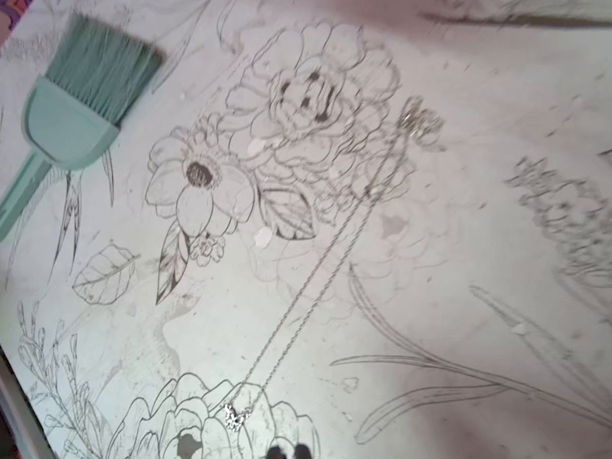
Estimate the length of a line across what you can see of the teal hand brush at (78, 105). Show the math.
Real size ≈ 18.2 cm
Edges: (5, 236), (120, 32)
Size in the image = √((120 - 5)² + (236 - 32)²) = 234 px
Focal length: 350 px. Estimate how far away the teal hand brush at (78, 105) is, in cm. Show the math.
Distance from the camera = focal length · real size / size in the image = 350 · 18.2 / 234 = 27.2 cm
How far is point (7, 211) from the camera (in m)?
0.29
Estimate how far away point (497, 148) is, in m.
0.17
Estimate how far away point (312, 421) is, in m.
0.17
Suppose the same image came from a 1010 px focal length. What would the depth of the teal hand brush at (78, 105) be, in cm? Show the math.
Distance from the camera = focal length · real size / size in the image = 1010 · 18.2 / 234 = 78.6 cm
